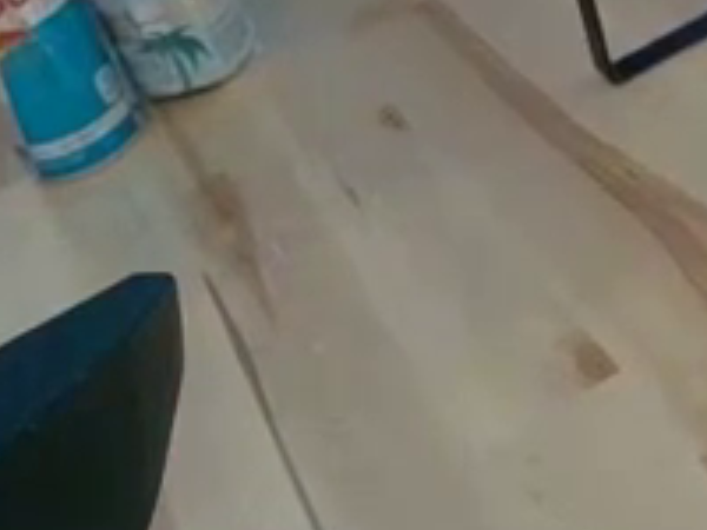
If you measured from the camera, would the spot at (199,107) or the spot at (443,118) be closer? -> The spot at (443,118).
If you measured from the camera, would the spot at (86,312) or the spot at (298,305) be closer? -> The spot at (86,312).
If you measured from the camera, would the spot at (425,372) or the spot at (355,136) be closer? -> The spot at (425,372).
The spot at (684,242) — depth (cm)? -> 32.4 centimetres.
